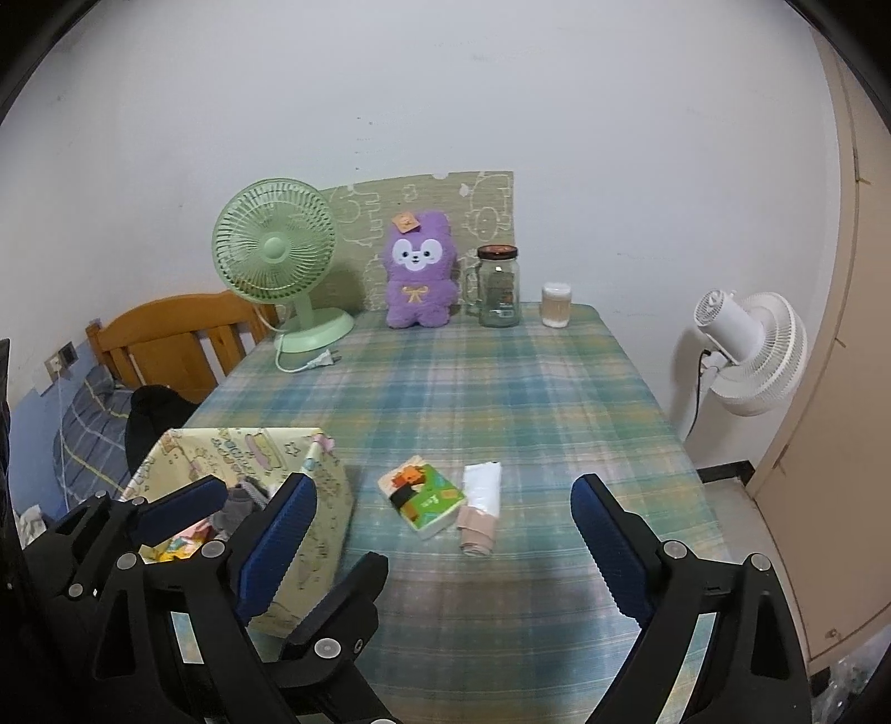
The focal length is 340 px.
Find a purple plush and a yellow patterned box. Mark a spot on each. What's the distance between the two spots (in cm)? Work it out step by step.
Purple plush: at (419, 260), depth ≈ 58.4 cm
Yellow patterned box: at (181, 458), depth ≈ 27.7 cm
Offset in the image plane ≈ 37.8 cm
Depth offset = 58.4 - 27.7 = 30.7 cm
Total distance = √(offset in the image plane² + depth offset²) = √(37.8² + 30.7²) = 48.7 cm
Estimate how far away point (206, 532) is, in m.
0.240
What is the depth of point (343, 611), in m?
0.079
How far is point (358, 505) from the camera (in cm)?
31.4
